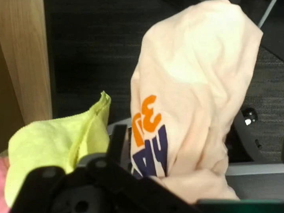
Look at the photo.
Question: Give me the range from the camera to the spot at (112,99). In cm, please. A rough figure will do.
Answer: Its depth is about 144 cm.

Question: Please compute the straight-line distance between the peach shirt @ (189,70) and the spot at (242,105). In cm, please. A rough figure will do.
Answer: They're about 112 cm apart.

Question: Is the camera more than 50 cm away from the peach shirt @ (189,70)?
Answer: no

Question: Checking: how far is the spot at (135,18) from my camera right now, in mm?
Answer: Around 1338 mm.

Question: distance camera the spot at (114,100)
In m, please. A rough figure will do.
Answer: Roughly 1.44 m from the viewpoint.

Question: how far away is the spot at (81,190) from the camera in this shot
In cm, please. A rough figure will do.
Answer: 11 cm.

